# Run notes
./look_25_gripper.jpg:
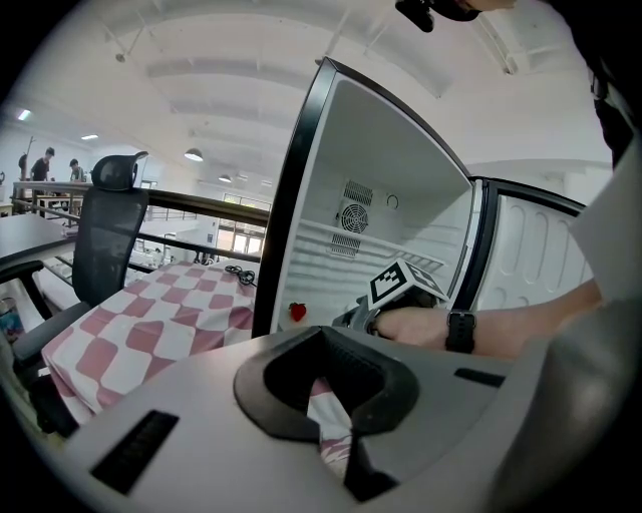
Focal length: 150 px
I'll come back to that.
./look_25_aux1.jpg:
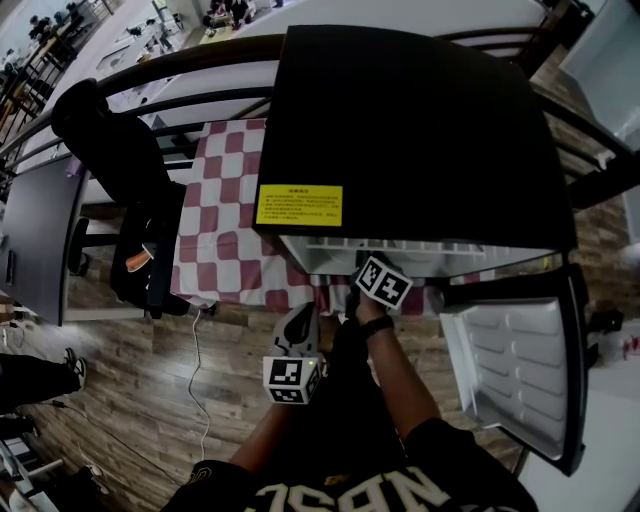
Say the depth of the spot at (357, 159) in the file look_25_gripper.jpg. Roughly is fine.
Approximately 0.30 meters.
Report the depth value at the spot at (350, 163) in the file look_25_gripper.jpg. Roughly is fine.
Approximately 0.32 meters.
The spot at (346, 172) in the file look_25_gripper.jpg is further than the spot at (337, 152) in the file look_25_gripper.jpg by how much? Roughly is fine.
Approximately 0.06 meters.
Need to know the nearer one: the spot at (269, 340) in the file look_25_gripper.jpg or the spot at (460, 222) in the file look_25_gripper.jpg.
The spot at (269, 340) in the file look_25_gripper.jpg.
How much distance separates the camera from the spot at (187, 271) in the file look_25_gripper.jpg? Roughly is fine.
Approximately 0.46 meters.
